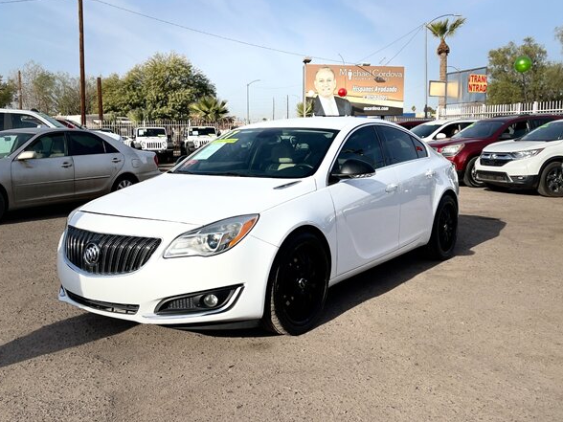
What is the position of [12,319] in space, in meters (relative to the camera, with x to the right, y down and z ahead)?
(-2.06, 0.83, 4.41)

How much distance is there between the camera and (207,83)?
51035 mm

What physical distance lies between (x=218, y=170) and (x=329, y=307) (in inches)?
58.1

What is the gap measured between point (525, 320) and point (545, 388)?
3.85 feet

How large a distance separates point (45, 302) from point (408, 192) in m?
3.36

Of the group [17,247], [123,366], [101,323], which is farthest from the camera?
[17,247]

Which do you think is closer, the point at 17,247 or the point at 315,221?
the point at 315,221

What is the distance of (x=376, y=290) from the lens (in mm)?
5219

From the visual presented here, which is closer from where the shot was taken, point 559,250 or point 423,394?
point 423,394

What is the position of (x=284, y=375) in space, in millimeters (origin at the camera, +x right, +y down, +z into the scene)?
(18, 974, 3482)

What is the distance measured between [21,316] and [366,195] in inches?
114

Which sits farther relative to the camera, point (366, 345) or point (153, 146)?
point (153, 146)

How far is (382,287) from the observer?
5.31 meters

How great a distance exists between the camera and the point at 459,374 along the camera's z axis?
3537mm

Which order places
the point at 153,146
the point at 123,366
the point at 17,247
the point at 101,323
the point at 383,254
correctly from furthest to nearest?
the point at 153,146, the point at 17,247, the point at 383,254, the point at 101,323, the point at 123,366

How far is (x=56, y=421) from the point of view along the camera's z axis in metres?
2.96

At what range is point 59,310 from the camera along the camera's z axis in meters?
4.62

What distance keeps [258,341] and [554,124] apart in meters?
11.0

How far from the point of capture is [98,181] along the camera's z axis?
9412mm

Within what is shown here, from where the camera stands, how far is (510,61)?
58.8m

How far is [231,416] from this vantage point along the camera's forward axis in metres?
3.03

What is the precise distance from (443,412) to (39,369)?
93.6 inches

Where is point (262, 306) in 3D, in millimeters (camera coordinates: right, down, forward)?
(-121, 614, 3750)
